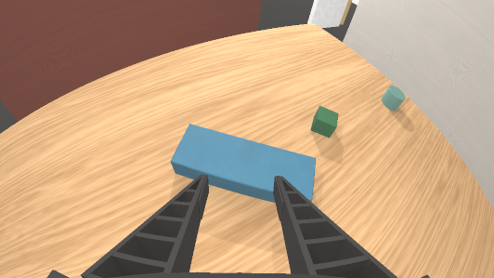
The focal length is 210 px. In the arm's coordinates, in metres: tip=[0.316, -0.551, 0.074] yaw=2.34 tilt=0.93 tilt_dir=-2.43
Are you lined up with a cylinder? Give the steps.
Cylinder: at (393, 98)
Going straight down, the gripper lands at: (233, 218)
Error right in the image ≈ 0.272 m
Error up in the image ≈ 0.185 m
Image right, in the arm's axes = (cos(yaw), sin(yaw)) = (cos(2.34), sin(2.34)) = (-0.696, 0.718)
Image up, in the arm's axes = (-sin(yaw), cos(yaw)) = (-0.718, -0.696)
Move = error right × image right + error up × image up = 0.272 × (-0.696, 0.718) + 0.185 × (-0.718, -0.696) = (-0.322, 0.067) m
Target = tip + move = (0.316, -0.551) + (-0.322, 0.067) = (-0.006, -0.484) m
Distance to move = √((-0.322)² + 0.067²) = 0.329 m
Lined up (within 0.02 m)? 0.329 ≥ 0.02, so no
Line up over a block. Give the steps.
Block: at (241, 164)
Going straight down, the gripper lands at: (233, 218)
Error right in the image ≈ 0.006 m
Error up in the image ≈ 0.046 m
Image right, in the arm's axes = (cos(yaw), sin(yaw)) = (cos(2.34), sin(2.34)) = (-0.696, 0.718)
Image up, in the arm's axes = (-sin(yaw), cos(yaw)) = (-0.718, -0.696)
Move = error right × image right + error up × image up = 0.006 × (-0.696, 0.718) + 0.046 × (-0.718, -0.696) = (-0.037, -0.028) m
Target = tip + move = (0.316, -0.551) + (-0.037, -0.028) = (0.279, -0.579) m
Distance to move = √((-0.037)² + (-0.028)²) = 0.046 m
Already lined up (within 0.02 m)? 0.046 ≥ 0.02, so no
